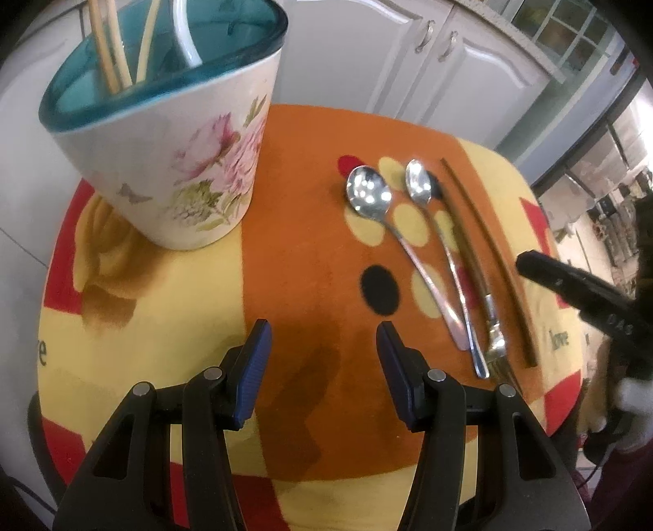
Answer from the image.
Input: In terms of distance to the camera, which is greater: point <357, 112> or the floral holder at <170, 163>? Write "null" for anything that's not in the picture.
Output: Point <357, 112>.
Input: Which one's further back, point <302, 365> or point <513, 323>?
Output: Point <513, 323>.
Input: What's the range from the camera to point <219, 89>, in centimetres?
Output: 6.0 centimeters.
